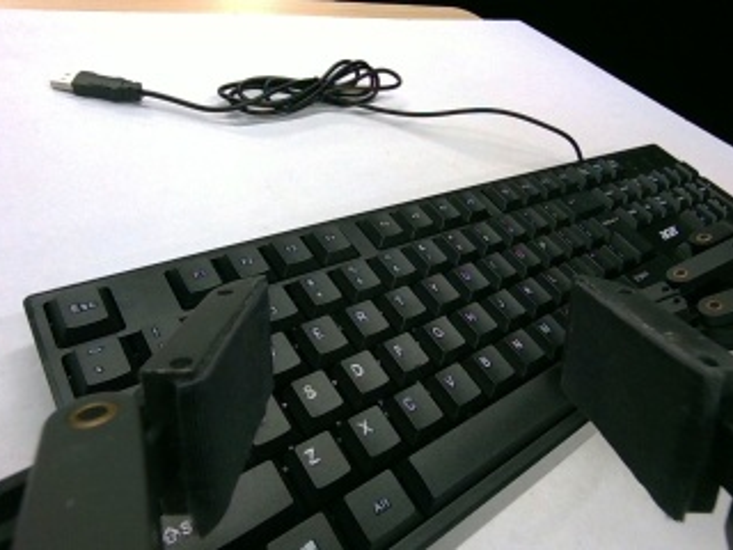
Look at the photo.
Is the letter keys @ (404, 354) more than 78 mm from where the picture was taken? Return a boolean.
True

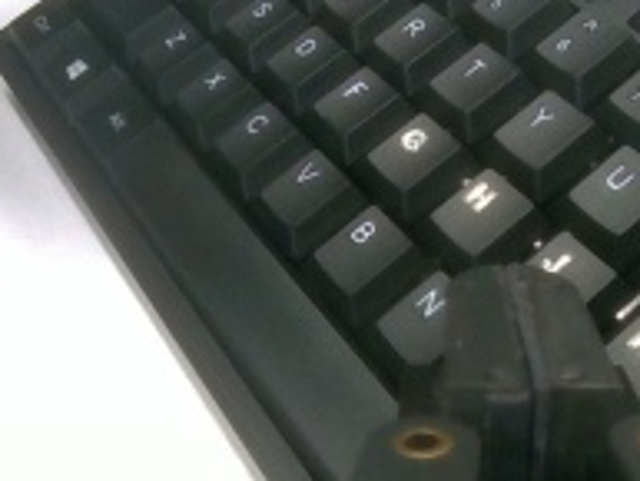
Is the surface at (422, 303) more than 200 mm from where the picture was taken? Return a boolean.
False

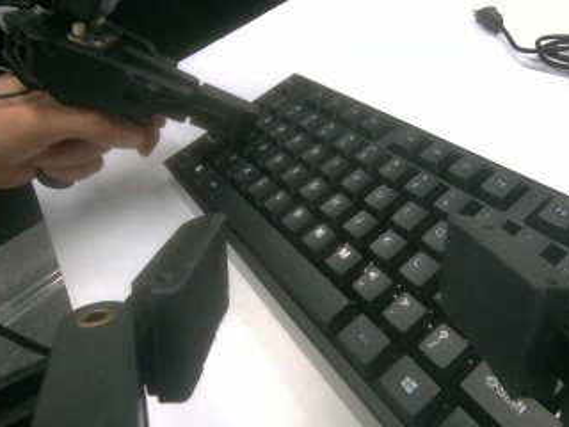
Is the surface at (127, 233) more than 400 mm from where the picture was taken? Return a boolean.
False

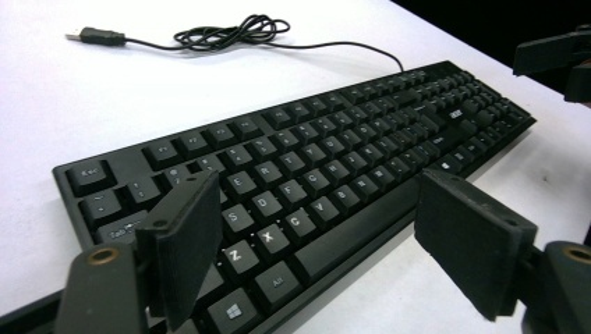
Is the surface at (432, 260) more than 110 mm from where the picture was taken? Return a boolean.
True

